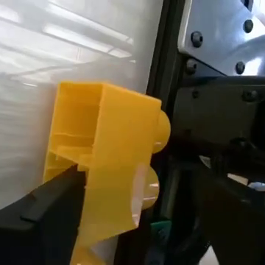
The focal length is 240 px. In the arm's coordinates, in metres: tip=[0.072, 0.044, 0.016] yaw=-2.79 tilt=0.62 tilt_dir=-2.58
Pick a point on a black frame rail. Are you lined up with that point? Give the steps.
Black frame rail: at (153, 81)
Going straight down, the gripper lands at: (141, 173)
Offset right in the picture ≈ 0.037 m
Offset up in the picture ≈ 0.040 m
Picture right, in the arm's axes = (cos(yaw), sin(yaw)) = (cos(-2.79), sin(-2.79)) = (-0.939, -0.344)
Picture up, in the arm's axes = (-sin(yaw), cos(yaw)) = (0.344, -0.939)
Move = offset right × picture right + offset up × picture up = 0.037 × (-0.939, -0.344) + 0.040 × (0.344, -0.939) = (-0.021, -0.050) m
Goal = tip + move = (0.072, 0.044) + (-0.021, -0.050) = (0.051, -0.006) m
Length of the move = √((-0.021)² + (-0.050)²) = 0.054 m
Lined up (within 0.02 m)? 0.054 ≥ 0.02, so no
